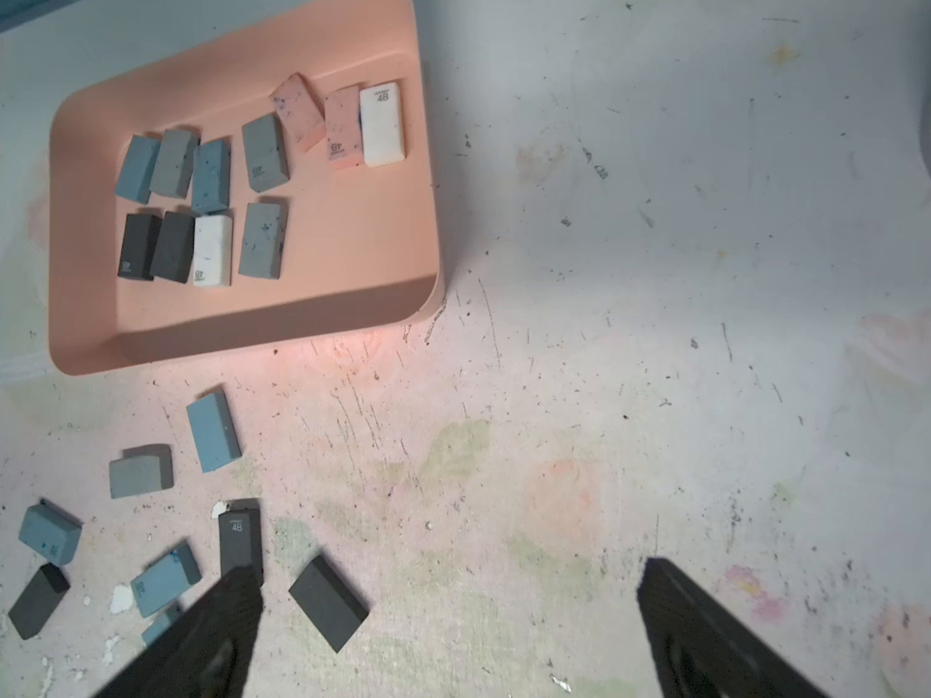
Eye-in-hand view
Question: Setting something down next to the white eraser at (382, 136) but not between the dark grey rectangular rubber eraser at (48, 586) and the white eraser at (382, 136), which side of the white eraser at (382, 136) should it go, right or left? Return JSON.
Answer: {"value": "right"}

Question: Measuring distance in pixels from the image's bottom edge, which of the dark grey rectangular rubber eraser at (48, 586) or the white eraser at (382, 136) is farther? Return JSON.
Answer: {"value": "the white eraser"}

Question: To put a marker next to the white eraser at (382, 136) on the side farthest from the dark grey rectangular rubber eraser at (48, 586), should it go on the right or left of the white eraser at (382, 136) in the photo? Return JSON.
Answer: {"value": "right"}

